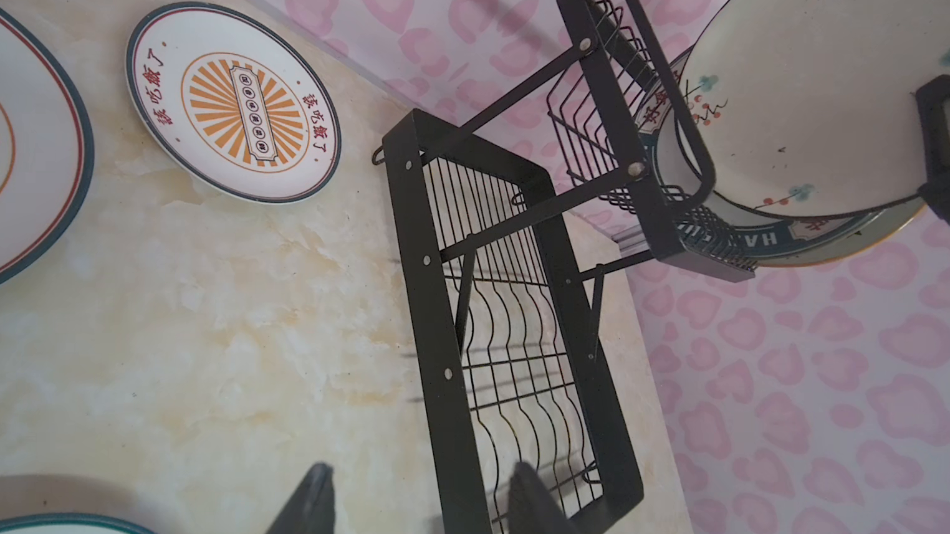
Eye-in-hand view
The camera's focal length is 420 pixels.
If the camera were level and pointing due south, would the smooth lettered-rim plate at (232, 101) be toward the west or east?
east
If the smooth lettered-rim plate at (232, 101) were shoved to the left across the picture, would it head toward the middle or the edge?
the edge
